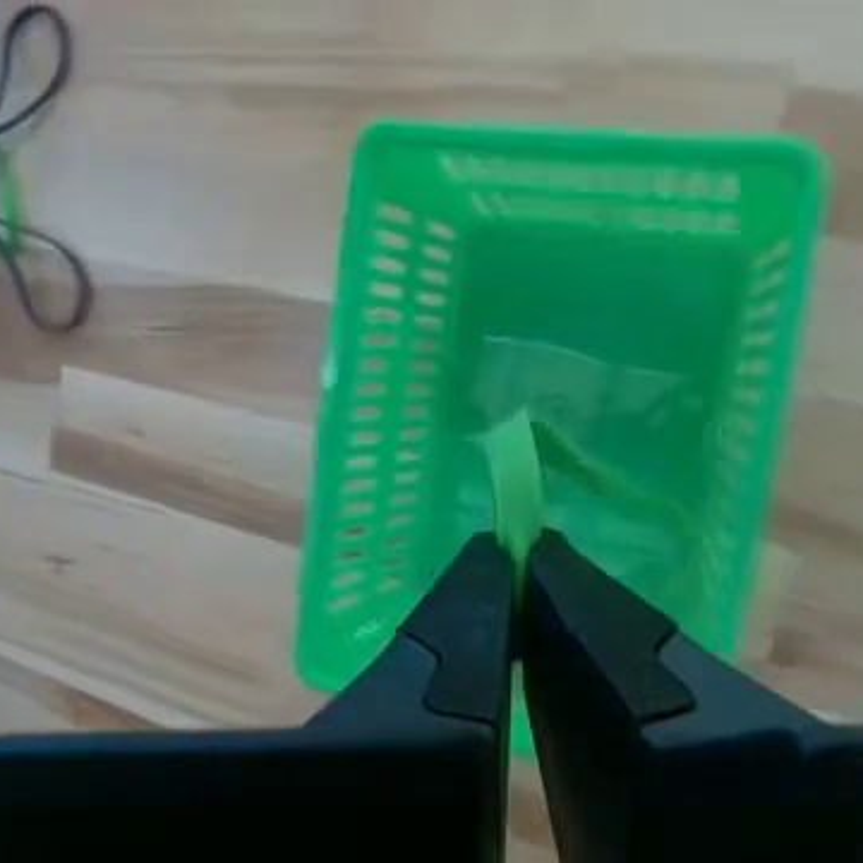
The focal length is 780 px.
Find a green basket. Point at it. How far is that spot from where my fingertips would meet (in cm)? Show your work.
Where the fingertips would meet: pixel (526, 565), depth ≈ 10.9 cm
Green basket: pixel (384, 598), depth ≈ 24.6 cm
Forward = object depth - fingertip depth = 24.6 - 10.9 = 13.7 cm
Right of the fingertips ≈ -3.1 cm
Down from the fingertips ≈ 3.4 cm
Straight-line distance = √(forward² + right² + down²) = √(13.7² + (-3.1)² + 3.4²) = 14.5 cm
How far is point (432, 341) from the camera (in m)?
0.244
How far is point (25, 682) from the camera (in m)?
0.331
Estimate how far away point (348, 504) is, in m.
0.222
